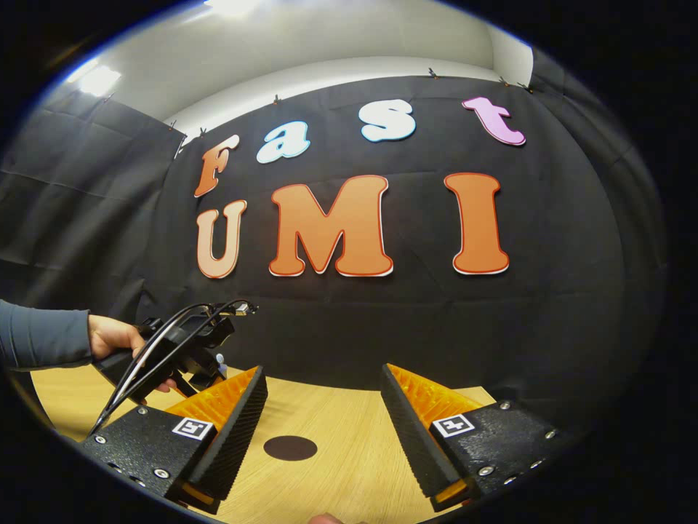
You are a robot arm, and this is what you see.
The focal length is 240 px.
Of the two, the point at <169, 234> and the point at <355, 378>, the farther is the point at <169, 234>.
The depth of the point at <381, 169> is 58.8 centimeters.
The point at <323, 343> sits 59.7 centimeters from the camera.
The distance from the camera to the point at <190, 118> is 100.9 centimeters.
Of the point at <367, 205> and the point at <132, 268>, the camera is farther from the point at <132, 268>.
